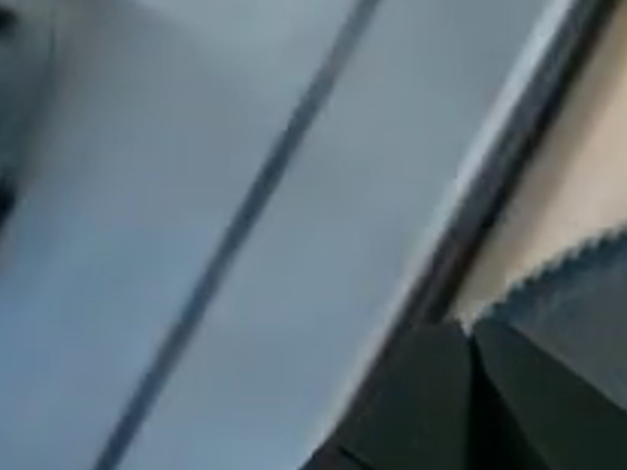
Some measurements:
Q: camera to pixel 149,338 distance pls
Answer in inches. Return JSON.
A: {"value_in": 87.5}
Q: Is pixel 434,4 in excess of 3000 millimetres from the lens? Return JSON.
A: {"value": false}
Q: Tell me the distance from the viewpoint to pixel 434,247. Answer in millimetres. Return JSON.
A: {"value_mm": 567}
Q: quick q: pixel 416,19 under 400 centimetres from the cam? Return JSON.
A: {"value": true}
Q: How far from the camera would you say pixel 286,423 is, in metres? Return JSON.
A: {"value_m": 1.869}
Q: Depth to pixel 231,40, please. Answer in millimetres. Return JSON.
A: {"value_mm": 2440}
